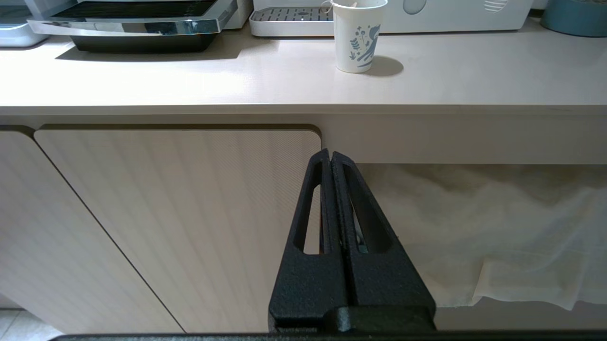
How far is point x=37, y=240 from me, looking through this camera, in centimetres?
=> Depth: 61.5 cm.
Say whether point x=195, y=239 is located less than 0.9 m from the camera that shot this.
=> yes
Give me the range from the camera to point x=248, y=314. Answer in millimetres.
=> Its depth is about 819 mm.
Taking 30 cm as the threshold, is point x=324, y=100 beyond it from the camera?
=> yes
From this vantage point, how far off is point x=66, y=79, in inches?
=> Depth: 17.7 in.
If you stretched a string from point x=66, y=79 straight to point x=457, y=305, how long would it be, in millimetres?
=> I'd say 890 mm.
